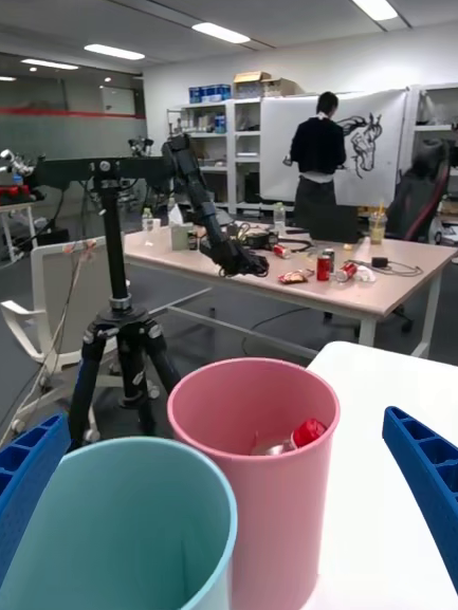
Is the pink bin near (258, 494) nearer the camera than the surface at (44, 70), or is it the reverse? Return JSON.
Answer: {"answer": "pink bin near (258, 494)"}
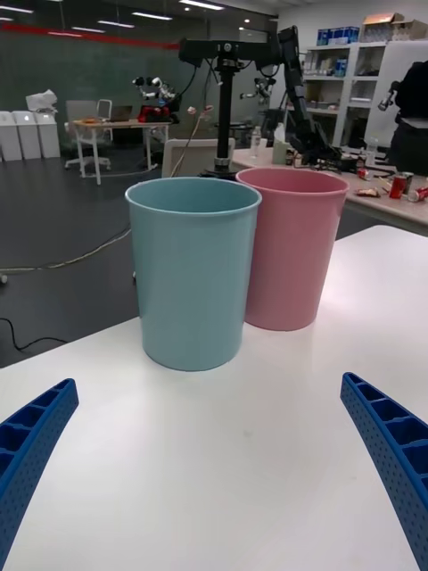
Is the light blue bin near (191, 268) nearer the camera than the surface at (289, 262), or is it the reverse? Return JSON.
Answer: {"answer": "light blue bin near (191, 268)"}
